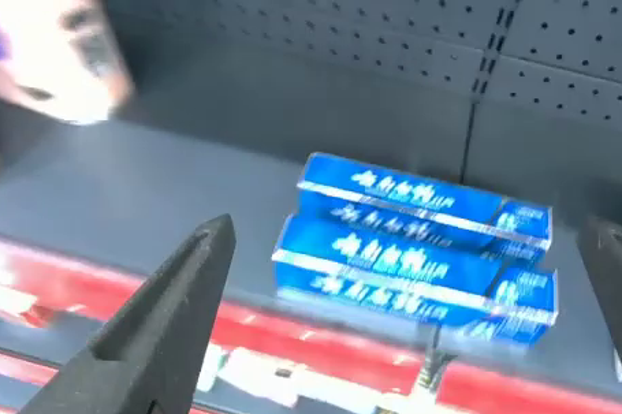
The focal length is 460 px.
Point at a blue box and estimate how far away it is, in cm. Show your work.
Pixel: (429, 211)
Opposite edges: (300, 180), (550, 239)
Size in the image = √((550 - 300)² + (239 - 180)²) = 257 px
True size ≈ 17.7 cm
Depth = focal length × true size / size in the image = 460 × 17.7 / 257 = 31.7 cm
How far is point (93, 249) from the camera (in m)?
0.325
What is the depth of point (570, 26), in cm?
39.7
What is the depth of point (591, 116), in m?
0.453
